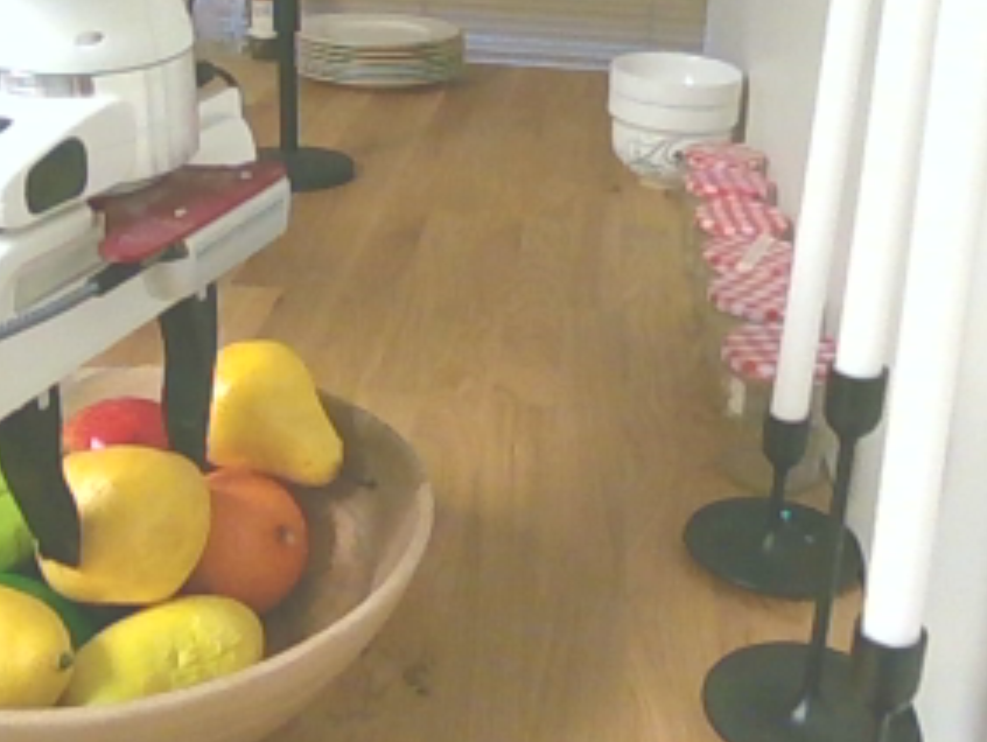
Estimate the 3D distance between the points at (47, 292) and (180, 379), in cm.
12.5
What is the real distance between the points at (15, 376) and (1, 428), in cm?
4.4
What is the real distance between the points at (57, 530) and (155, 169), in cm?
16.2
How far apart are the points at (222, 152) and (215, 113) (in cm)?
1.8
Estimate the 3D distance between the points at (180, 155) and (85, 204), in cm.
4.3
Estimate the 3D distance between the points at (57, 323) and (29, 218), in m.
0.055
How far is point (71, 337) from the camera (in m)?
0.547
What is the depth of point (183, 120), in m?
0.544
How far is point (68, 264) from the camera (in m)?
0.541
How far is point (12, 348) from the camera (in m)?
0.518
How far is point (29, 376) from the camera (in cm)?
53.0
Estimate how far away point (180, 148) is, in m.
0.545
